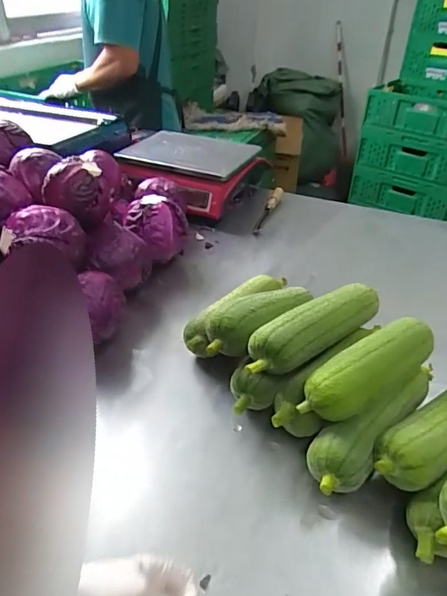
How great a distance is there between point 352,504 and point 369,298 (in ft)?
0.790

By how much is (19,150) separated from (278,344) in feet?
1.841

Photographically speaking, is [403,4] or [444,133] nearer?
[403,4]

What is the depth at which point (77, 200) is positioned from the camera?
2.081ft

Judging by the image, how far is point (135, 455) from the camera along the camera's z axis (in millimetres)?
507

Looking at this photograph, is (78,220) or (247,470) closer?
(247,470)

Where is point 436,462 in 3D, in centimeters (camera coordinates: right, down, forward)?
(20.0, 15.5, 42.3)

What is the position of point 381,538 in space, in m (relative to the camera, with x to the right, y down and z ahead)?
(0.156, 0.237, 0.446)

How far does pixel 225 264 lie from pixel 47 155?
34.7 centimetres

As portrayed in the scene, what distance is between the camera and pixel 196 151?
956 mm

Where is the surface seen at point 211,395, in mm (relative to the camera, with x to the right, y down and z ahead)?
(-16, 128, 587)

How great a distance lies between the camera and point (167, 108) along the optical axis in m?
1.283

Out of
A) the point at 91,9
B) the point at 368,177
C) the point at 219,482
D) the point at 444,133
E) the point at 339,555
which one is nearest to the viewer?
the point at 339,555

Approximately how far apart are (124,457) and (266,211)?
577mm

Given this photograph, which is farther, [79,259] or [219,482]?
[79,259]

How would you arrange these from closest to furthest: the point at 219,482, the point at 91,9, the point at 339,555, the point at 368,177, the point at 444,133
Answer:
the point at 339,555
the point at 219,482
the point at 91,9
the point at 444,133
the point at 368,177

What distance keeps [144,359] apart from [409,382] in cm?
34.5

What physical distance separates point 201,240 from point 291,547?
0.560 meters

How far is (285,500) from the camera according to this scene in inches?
18.50

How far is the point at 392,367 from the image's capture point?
477 millimetres

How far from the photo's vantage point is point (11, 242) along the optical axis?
1.882ft

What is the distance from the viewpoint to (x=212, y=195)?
86.3 centimetres

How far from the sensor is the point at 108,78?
1.171m
